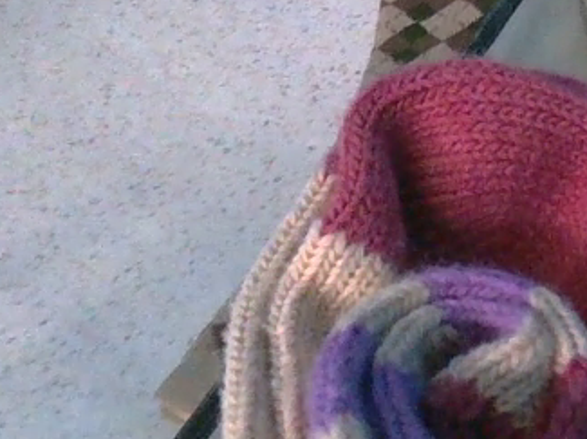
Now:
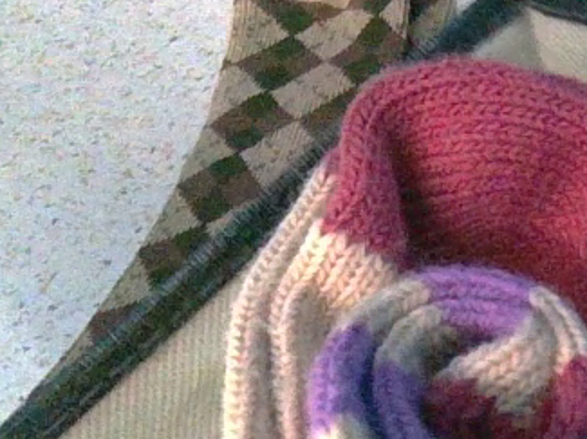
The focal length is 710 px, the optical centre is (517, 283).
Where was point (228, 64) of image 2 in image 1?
[385, 3]
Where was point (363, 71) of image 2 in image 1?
[488, 4]
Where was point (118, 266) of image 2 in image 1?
[320, 150]
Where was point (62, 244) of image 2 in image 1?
[276, 137]
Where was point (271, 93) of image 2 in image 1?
[421, 23]
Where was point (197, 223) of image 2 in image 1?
hidden
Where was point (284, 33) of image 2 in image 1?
out of view
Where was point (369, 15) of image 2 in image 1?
out of view
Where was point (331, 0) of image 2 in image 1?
out of view
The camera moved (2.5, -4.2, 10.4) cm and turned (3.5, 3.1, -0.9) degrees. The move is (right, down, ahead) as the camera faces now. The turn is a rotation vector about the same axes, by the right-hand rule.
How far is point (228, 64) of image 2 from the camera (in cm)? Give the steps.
In image 1: (385, 3)
Lens distortion: small
With the camera's turn undone = (385, 3) rotated by (-3.5, -3.1, 0.9) degrees = (352, 47)
Shift in x = 352 − 228 = 124 px
Pixels from centre = 352 − 517 = -165 px
Depth = (focal length × move right − pixels from centre × move ahead) / shift = (710 × 2.5 − (-165) × 10.4) / 124 = (1775 − (-1716)) / 124 = 3491 / 124 = 28.2 cm
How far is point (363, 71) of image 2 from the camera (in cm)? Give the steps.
In image 1: (488, 4)
Lens distortion: small
With the camera's turn undone = (488, 4) rotated by (-3.5, -3.1, 0.9) degrees = (454, 51)
Shift in x = 454 − 363 = 91 px
Pixels from centre = 454 − 517 = -63 px
Depth = (focal length × move right − pixels from centre × move ahead) / shift = (710 × 2.5 − (-63) × 10.4) / 91 = (1775 − (-655.2)) / 91 = 2430.2 / 91 = 26.7 cm
